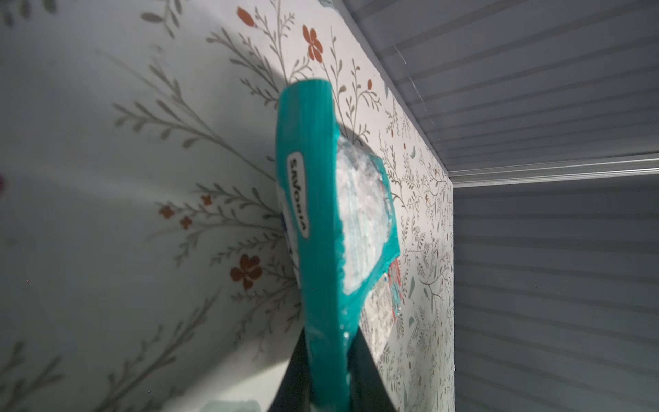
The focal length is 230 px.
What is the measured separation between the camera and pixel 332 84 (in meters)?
0.156

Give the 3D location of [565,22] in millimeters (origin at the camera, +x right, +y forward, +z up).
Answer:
(220, 215, 160)

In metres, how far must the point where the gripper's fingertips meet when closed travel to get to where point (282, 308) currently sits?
0.032

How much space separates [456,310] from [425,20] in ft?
2.267

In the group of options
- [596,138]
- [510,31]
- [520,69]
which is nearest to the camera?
[510,31]

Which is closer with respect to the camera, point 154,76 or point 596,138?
point 154,76

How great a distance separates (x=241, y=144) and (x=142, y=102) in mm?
34

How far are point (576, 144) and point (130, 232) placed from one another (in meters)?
0.682

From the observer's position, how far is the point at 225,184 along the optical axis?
0.092 metres

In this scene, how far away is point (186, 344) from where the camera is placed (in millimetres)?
79

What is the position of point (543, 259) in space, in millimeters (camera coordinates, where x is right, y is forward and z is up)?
(533, 574, -122)

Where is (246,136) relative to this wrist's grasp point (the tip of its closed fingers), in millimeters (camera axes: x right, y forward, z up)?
(-35, 6, 79)

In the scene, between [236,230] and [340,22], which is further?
[340,22]

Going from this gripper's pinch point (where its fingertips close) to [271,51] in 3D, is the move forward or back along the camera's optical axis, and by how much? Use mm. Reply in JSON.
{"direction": "forward", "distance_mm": 18}

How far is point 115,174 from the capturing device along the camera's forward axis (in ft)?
0.213

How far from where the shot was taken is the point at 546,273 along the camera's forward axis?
22.34 inches

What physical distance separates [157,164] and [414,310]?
0.324 meters

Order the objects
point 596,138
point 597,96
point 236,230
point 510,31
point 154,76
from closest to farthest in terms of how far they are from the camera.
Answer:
point 154,76
point 236,230
point 510,31
point 597,96
point 596,138

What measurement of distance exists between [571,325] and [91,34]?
836mm

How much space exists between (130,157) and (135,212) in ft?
0.050

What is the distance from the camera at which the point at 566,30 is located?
0.731ft

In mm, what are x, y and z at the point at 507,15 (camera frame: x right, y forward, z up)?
(164, 213, 164)

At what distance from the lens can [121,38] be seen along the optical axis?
0.218 feet

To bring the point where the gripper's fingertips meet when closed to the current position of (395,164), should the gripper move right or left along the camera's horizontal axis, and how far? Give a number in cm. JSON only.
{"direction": "right", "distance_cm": 7.4}

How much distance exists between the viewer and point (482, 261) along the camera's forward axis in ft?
2.130

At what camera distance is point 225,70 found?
0.093 meters

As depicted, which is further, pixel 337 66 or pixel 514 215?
pixel 514 215
